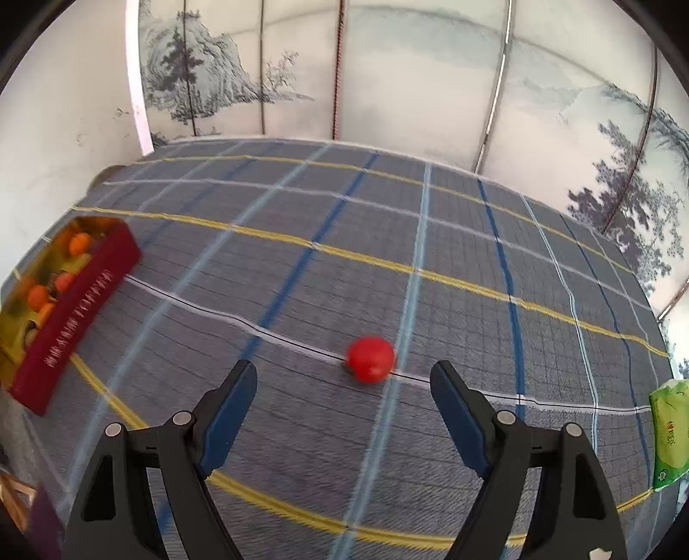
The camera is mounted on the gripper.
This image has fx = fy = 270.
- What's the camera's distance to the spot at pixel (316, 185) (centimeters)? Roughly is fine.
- About 36 centimeters.
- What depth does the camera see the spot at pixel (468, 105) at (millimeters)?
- 579 millimeters or so.
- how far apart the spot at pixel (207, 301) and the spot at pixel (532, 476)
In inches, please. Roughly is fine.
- My estimate is 12 inches.
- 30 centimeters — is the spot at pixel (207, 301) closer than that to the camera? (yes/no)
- yes
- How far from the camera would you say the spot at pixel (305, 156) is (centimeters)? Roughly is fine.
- I'd say 44 centimeters.
